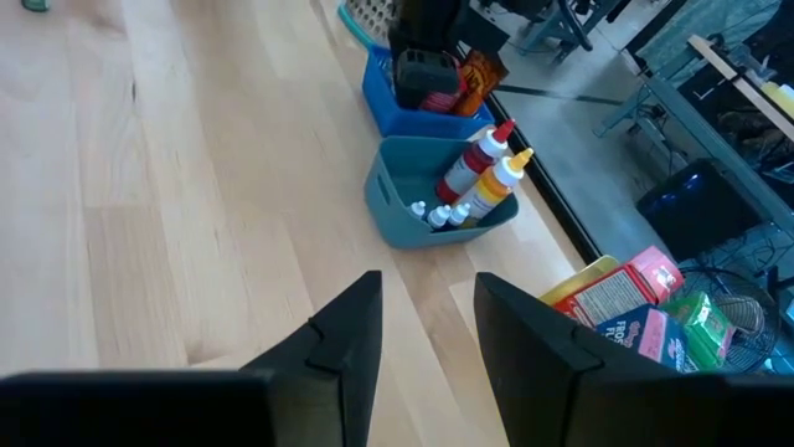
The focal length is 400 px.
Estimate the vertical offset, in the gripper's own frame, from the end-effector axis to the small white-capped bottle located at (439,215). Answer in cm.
Down by 7.8 centimetres.
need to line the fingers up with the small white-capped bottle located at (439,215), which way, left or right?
Right.
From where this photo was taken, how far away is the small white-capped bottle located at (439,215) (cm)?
39.5 centimetres.
